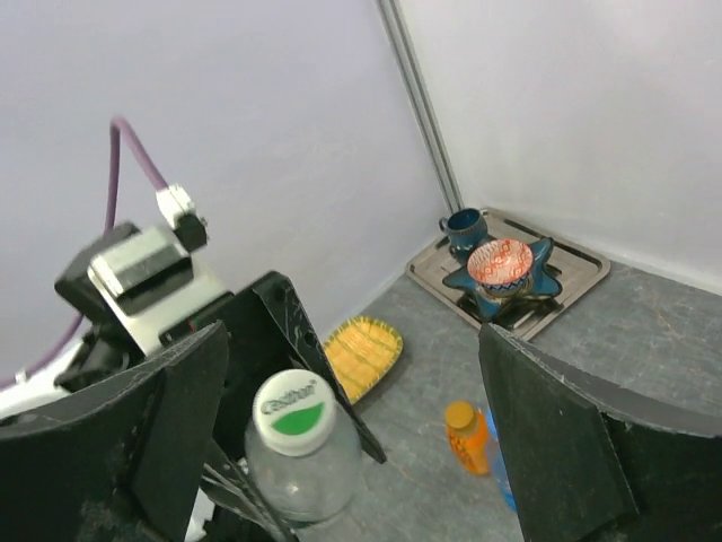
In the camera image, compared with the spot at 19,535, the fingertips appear higher.
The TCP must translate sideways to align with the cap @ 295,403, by 2.4 centimetres to the left.
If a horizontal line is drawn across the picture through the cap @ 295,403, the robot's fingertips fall above it.
